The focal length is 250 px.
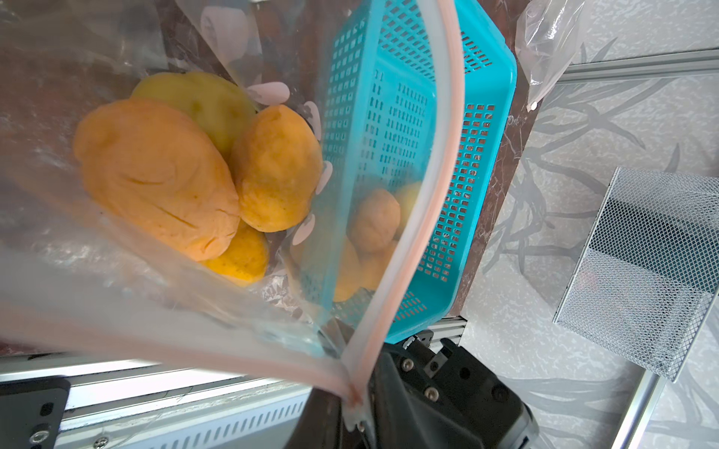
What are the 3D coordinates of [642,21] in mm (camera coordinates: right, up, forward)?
(608, 404, 536)

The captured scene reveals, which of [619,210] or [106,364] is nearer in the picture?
[106,364]

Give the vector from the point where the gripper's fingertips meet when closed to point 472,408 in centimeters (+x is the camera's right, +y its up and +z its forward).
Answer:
(5.7, -3.7, 3.1)

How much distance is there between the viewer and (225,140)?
184 mm

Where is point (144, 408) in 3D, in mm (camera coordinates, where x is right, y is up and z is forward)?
(-210, -171, 247)

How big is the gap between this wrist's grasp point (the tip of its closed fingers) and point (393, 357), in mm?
56

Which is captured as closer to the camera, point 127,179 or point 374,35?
point 127,179

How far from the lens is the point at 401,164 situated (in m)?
0.39

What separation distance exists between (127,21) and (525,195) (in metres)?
0.87

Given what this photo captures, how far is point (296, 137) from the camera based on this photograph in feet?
0.54

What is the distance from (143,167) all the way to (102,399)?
23.0 centimetres

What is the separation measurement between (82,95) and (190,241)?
127 millimetres

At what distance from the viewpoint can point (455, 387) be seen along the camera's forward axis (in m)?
0.14

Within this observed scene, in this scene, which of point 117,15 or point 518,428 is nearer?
point 518,428

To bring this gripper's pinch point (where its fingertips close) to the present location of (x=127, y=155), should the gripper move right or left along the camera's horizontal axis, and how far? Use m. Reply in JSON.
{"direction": "left", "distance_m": 0.115}

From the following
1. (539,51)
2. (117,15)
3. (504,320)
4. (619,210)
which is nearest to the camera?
(117,15)

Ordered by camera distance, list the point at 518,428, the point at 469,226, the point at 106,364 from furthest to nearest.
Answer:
the point at 469,226, the point at 106,364, the point at 518,428

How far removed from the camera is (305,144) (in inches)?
6.60

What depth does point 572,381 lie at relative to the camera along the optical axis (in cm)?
59.9

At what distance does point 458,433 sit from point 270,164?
164mm

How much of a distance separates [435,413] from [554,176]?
0.81 m

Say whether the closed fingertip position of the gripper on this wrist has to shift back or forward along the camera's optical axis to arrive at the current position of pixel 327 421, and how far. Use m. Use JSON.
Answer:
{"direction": "back", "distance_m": 0.031}

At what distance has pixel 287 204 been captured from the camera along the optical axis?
176mm

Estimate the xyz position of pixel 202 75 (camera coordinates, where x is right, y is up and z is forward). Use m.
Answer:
(-0.113, 0.100, 0.182)

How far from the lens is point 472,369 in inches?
5.60

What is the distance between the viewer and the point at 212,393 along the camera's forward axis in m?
0.29

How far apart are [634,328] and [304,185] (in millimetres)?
713
